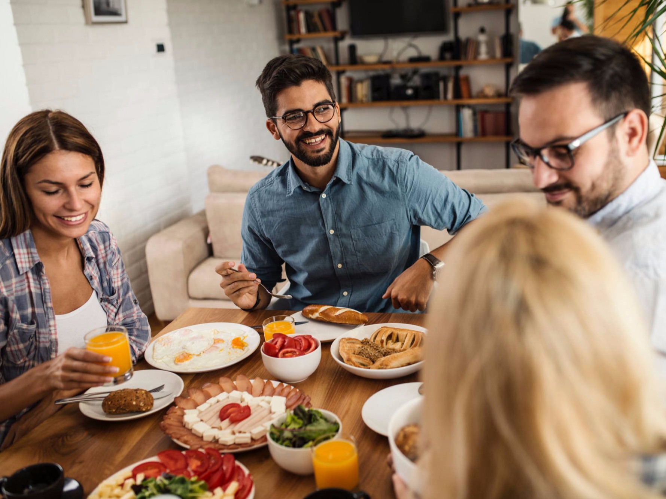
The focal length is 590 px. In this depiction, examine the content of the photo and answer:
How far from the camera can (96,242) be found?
5.82 feet

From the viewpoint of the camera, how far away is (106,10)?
3633 millimetres

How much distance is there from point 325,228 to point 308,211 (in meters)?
0.09

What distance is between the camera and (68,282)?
5.54ft

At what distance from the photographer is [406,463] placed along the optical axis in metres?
0.91

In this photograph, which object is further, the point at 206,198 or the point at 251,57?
the point at 251,57

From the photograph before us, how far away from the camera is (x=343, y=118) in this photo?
723 cm

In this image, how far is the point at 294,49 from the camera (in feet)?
23.0

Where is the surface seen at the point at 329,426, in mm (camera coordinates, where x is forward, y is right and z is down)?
(1083, -7, 324)

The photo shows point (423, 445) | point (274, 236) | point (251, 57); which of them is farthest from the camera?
point (251, 57)

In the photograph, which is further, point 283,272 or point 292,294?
point 283,272

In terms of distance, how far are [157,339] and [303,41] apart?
6.05 meters

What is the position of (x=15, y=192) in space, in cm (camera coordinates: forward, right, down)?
(151, -81, -15)

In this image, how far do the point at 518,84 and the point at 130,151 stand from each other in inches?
125

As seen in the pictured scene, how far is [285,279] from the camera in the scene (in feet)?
8.04

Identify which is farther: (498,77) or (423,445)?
(498,77)

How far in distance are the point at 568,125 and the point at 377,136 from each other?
585cm

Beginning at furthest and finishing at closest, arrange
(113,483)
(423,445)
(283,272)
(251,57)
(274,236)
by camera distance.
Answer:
(251,57)
(283,272)
(274,236)
(113,483)
(423,445)

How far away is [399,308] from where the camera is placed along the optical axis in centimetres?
193

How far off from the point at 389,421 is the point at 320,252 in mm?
1031

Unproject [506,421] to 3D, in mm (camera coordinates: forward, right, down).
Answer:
(590, 173, 172)

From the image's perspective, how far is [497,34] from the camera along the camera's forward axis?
20.9 ft

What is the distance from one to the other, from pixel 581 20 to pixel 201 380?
5.64m
